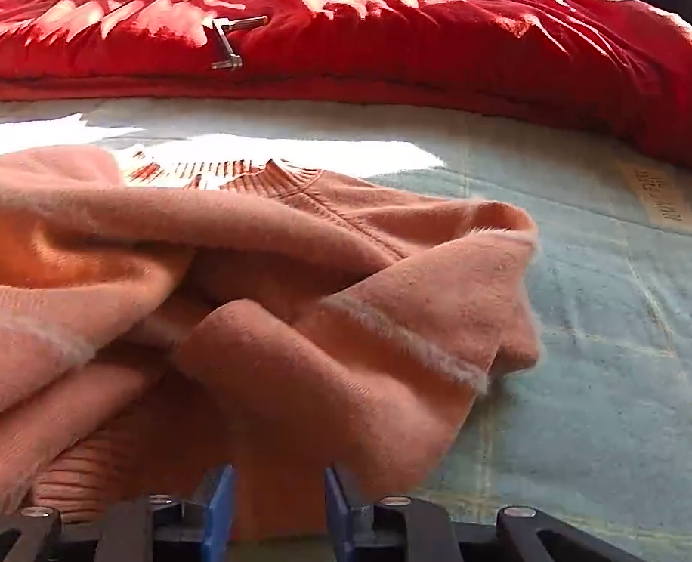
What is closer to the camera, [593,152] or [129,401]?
[129,401]

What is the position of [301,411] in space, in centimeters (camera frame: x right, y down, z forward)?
(-1.8, 5.3, 22.3)

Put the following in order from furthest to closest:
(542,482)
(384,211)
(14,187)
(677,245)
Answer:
(677,245) → (384,211) → (542,482) → (14,187)

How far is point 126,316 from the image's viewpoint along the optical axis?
8.18 inches

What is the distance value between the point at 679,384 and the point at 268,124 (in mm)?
482

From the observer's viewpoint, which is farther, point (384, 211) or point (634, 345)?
point (384, 211)

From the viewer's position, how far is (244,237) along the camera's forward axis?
258 mm

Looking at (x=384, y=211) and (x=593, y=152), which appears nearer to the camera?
(x=384, y=211)

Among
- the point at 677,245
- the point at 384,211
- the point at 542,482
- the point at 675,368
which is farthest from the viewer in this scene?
the point at 677,245

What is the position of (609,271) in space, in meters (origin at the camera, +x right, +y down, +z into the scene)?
(0.219, -0.013, 0.432)

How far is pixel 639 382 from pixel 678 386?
0.04 m

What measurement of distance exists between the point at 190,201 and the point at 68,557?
0.19 m

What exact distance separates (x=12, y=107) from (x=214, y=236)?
2.143ft

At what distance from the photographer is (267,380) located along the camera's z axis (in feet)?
0.74

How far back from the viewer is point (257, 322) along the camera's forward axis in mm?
236

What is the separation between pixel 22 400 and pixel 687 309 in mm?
462

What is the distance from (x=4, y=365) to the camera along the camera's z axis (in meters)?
0.16

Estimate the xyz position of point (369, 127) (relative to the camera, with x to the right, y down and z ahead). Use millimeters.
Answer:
(28, -172, 615)

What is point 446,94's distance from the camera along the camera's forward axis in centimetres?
68.0

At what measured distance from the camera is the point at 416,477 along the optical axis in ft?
0.77

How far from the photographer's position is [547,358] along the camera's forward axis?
339 millimetres

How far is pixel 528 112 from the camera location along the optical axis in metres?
0.68

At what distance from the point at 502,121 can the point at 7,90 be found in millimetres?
717
